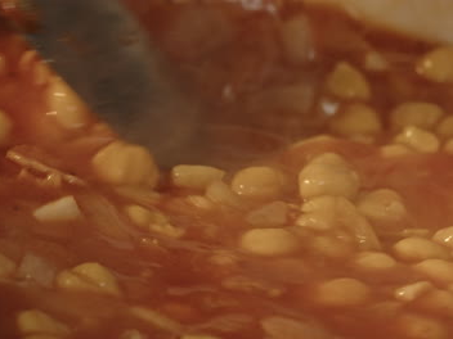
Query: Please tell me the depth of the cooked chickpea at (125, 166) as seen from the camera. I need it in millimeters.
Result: around 312 millimeters
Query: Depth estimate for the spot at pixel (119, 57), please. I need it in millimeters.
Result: around 326 millimeters
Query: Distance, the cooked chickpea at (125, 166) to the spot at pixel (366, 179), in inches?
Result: around 1.8 inches
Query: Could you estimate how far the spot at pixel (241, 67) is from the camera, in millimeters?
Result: around 351 millimeters
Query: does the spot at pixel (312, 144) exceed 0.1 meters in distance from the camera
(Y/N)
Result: Y
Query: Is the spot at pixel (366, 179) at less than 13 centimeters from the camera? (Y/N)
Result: N
